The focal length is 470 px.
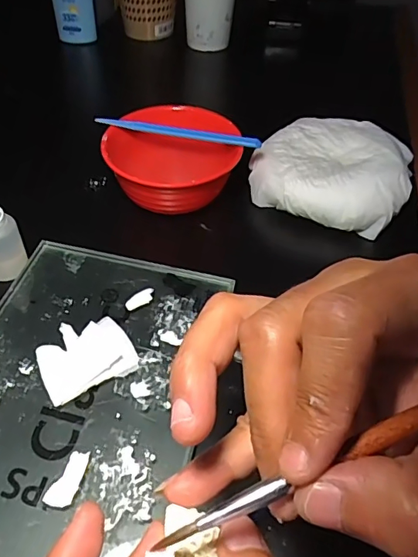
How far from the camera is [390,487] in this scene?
128mm

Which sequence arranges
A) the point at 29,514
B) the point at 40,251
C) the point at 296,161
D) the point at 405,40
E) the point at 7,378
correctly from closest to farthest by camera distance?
the point at 29,514, the point at 7,378, the point at 40,251, the point at 296,161, the point at 405,40

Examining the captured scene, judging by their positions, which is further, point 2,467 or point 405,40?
point 405,40

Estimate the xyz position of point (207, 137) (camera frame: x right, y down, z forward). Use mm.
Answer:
(-1, -112, 364)

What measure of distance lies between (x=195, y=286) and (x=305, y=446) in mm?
202

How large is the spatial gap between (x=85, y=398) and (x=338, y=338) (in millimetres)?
183

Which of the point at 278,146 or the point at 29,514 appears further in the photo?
the point at 278,146

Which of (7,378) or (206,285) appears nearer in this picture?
(7,378)

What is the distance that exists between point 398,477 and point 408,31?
0.858 m

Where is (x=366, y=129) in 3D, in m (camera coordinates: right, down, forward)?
(0.134, -0.128, 0.403)

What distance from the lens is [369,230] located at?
372 mm

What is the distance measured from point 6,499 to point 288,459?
168 millimetres

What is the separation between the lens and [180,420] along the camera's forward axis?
5.53 inches

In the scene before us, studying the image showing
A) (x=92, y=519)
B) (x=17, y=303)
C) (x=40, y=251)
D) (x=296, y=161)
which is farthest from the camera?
(x=296, y=161)

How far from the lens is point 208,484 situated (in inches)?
6.43

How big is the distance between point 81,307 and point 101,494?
0.389 feet

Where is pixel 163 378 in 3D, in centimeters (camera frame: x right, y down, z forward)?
(-2.7, 5.8, 27.6)

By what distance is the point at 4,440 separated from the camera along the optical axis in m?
0.252

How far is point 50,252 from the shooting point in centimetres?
34.3

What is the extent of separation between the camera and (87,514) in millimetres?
145

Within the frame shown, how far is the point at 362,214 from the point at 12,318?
26.0 centimetres

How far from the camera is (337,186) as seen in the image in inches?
14.12

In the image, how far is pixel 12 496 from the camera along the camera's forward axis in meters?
0.234
